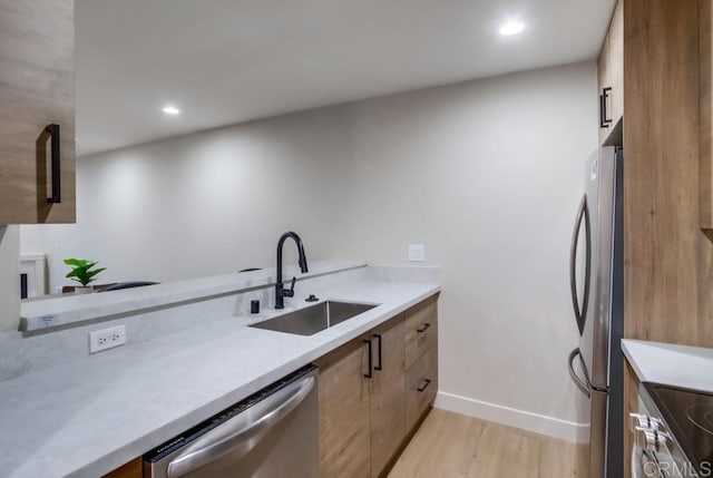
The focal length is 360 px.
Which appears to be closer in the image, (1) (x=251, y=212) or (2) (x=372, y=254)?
(2) (x=372, y=254)

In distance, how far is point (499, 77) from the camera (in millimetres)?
2459

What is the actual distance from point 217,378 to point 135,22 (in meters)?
1.86

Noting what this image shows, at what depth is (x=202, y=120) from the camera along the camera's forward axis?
3.54m

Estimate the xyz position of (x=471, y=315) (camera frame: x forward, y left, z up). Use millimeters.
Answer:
(2592, -823, -549)

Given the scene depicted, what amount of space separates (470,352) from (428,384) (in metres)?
0.39

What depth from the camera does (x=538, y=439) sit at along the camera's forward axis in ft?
7.55

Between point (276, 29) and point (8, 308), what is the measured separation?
1.66 metres

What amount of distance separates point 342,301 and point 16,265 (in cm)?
146

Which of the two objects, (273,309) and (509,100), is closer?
(273,309)

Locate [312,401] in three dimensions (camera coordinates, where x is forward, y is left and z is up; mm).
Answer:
(1299, 157, -582)

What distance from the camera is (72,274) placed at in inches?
121

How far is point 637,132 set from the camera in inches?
55.6

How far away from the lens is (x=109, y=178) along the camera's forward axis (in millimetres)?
4770

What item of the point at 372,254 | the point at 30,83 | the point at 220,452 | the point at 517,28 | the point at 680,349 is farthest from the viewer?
the point at 372,254

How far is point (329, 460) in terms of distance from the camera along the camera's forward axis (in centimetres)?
139

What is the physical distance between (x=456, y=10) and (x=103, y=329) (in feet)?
6.53

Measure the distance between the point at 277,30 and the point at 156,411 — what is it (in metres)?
1.85

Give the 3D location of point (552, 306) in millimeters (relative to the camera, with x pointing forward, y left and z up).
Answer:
(2354, -1267, -440)

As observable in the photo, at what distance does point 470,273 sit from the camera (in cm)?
259

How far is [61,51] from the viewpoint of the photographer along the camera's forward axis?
77 centimetres

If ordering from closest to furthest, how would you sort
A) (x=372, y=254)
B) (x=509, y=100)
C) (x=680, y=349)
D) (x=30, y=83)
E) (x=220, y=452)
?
1. (x=30, y=83)
2. (x=220, y=452)
3. (x=680, y=349)
4. (x=509, y=100)
5. (x=372, y=254)

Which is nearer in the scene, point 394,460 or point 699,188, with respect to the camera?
point 699,188
